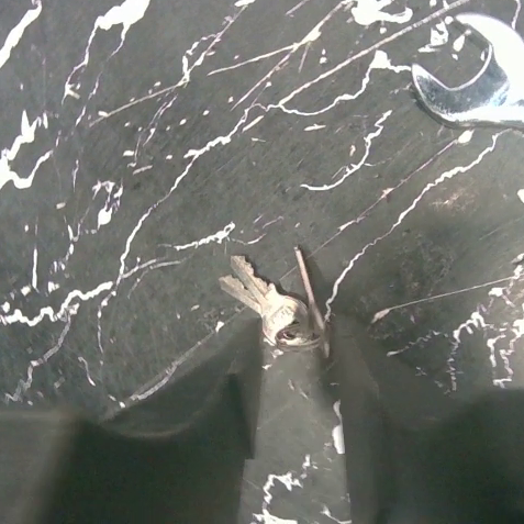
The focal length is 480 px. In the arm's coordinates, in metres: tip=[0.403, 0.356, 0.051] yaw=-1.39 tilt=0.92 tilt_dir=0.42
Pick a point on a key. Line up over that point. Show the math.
Key: pixel (280, 309)
Going straight down, the gripper lands at: (305, 313)
Gap right in the image ≈ -0.010 m
Gap up in the image ≈ 0.002 m
Image right, in the arm's axes = (cos(yaw), sin(yaw)) = (cos(-1.39), sin(-1.39)) = (0.180, -0.984)
Image up, in the arm's axes = (-sin(yaw), cos(yaw)) = (0.984, 0.180)
Move = gap right * image right + gap up * image up = -0.010 * (0.180, -0.984) + 0.002 * (0.984, 0.180) = (0.000, 0.010) m
Goal = tip + move = (0.403, 0.356) + (0.000, 0.010) = (0.403, 0.366) m
Distance to move = sqrt(0.000^2 + 0.010^2) = 0.010 m
Already lined up (within 0.02 m)? 0.010 < 0.02, so yes
